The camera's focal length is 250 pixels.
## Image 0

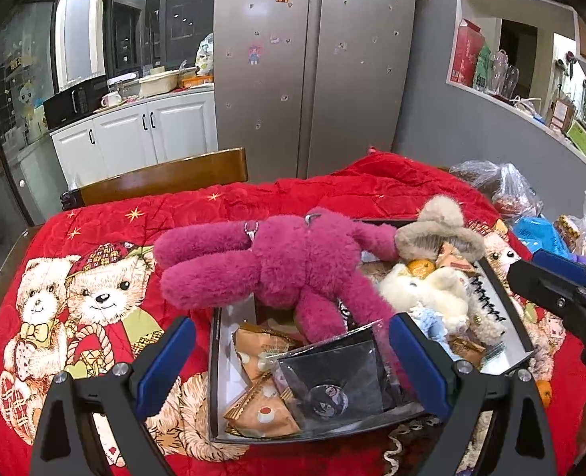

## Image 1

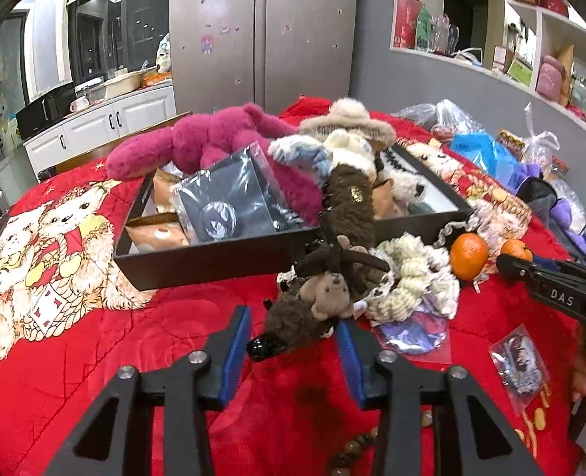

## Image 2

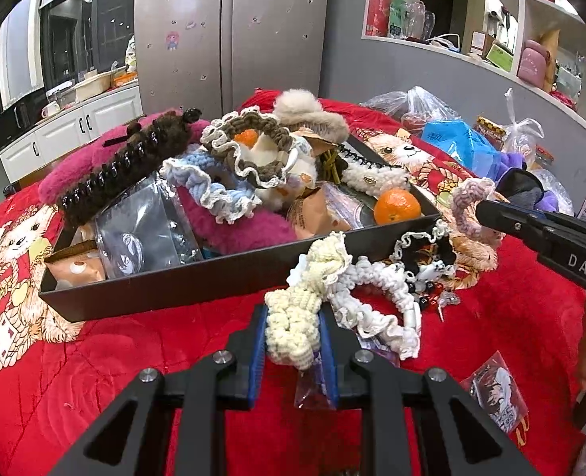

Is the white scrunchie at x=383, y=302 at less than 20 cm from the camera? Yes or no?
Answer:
yes
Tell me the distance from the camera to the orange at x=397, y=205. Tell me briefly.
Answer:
Looks like 17.3 cm.
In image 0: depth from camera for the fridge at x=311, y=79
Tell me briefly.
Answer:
Close to 91.2 cm.
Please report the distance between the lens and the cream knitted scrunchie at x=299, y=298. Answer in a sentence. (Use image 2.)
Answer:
Its depth is about 11.1 cm.
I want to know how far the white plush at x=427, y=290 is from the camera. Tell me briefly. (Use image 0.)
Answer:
Maybe 17.5 cm.
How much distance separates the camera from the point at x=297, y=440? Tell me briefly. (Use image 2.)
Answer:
Roughly 9.4 cm from the viewpoint.
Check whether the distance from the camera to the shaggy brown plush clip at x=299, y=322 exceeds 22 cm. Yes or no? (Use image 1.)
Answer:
no
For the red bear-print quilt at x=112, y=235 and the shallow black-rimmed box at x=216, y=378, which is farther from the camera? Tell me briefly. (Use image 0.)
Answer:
The red bear-print quilt, by depth.
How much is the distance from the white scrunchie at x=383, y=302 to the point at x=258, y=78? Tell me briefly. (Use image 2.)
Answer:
~117.9 cm
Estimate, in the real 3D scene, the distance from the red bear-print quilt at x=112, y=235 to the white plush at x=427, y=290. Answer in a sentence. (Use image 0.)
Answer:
It comes to 39.1 cm.
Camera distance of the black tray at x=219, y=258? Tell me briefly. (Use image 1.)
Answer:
Approximately 15.7 cm.
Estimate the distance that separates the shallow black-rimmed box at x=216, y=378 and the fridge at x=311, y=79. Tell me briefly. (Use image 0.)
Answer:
Roughly 111.0 cm.
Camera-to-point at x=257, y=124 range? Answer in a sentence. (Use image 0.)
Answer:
The camera is 102.2 cm from the point at x=257, y=124.
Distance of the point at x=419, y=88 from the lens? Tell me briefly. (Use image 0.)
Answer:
Roughly 91.3 cm.
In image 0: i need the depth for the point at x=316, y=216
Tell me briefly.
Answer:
Maybe 20.3 cm.
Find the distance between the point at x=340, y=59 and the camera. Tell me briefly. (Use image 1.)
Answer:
Depth: 100.0 cm.
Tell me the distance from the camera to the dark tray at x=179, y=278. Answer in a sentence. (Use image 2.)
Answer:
It's 12.8 cm away.
